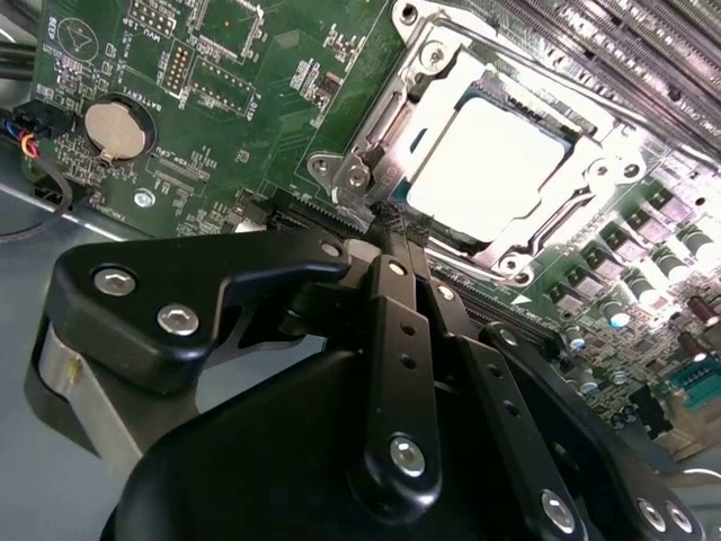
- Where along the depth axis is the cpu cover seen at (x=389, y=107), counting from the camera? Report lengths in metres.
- Around 0.141 metres.
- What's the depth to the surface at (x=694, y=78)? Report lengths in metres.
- The depth is 0.135 metres.
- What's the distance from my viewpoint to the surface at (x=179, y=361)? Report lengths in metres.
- About 0.067 metres.
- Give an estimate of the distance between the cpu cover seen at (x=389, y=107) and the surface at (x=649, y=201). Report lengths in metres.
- It comes to 0.103 metres.
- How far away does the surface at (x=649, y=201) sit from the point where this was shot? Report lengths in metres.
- Roughly 0.162 metres from the viewpoint.
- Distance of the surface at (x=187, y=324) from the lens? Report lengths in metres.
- Roughly 0.072 metres from the viewpoint.
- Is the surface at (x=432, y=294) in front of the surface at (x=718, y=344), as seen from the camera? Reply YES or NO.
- YES.
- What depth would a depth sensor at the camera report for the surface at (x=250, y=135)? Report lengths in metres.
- Close to 0.154 metres.
